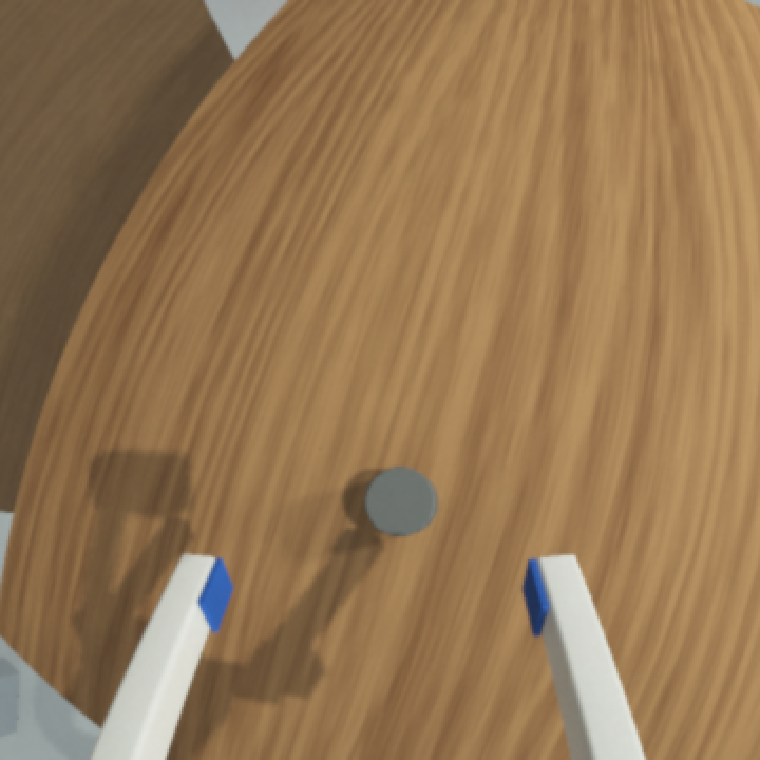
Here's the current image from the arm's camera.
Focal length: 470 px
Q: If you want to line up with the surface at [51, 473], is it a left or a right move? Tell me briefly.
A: Looks like left.
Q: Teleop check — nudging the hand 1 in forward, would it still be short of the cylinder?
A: Yep
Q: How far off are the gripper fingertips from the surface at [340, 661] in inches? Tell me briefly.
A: 5 in.
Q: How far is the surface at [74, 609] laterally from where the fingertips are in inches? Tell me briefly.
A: Estimate: 7 in to the left.
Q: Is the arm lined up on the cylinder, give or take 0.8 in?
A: Nope
